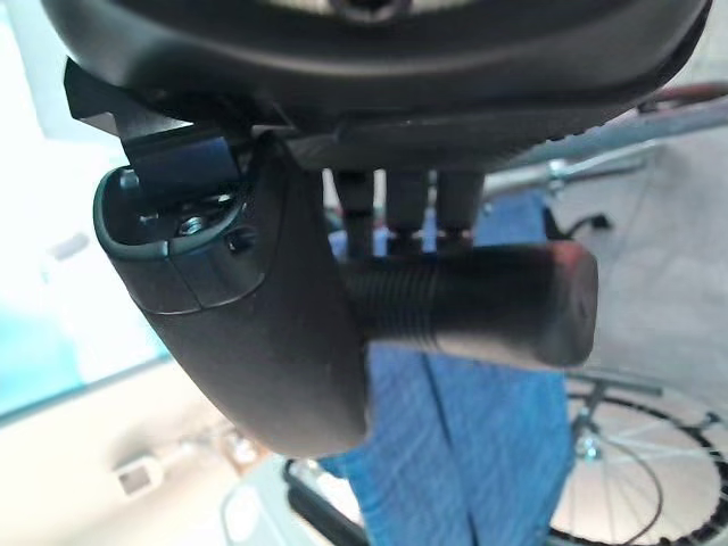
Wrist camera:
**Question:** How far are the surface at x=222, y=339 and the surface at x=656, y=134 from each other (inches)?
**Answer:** around 16.4 inches

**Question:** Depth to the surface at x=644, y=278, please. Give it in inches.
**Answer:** around 26.0 inches

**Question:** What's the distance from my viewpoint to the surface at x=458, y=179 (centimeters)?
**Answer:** around 12.9 centimeters

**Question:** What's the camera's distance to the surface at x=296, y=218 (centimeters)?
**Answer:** around 6.0 centimeters

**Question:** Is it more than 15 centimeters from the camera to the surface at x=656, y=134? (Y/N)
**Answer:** Y

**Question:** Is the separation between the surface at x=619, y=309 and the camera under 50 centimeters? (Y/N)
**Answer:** N

